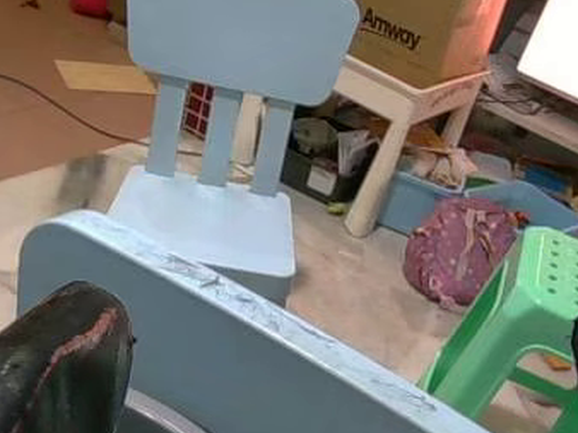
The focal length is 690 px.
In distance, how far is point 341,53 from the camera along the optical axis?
3.815 feet

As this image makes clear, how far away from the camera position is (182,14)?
1116 millimetres

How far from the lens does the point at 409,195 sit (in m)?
1.760

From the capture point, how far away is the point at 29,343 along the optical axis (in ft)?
0.246

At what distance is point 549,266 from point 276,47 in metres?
0.542

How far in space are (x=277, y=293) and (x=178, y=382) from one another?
660 mm

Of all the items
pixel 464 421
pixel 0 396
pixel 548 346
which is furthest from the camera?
pixel 548 346

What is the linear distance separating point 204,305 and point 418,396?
0.118 metres

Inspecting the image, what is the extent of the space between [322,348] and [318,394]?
0.023 meters

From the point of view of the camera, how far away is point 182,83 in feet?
3.811

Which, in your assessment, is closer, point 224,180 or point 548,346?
point 548,346

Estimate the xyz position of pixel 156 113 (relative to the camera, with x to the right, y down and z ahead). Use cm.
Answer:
(-21.9, -16.7, 117.3)

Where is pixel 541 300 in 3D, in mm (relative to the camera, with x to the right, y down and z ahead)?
(330, 110, 904)

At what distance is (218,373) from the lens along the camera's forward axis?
366mm

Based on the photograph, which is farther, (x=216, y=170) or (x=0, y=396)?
(x=216, y=170)

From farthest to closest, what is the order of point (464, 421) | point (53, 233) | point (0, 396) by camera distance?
point (53, 233) > point (464, 421) > point (0, 396)

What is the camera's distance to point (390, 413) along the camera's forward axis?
0.324 meters

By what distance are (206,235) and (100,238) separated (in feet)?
2.251

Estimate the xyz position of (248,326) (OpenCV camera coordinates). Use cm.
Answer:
(-2.0, 5.6, 35.1)

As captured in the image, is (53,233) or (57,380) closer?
(57,380)

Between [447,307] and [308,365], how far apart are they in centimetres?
131.1

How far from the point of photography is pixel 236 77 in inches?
45.40

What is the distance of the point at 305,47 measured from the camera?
1.147 meters
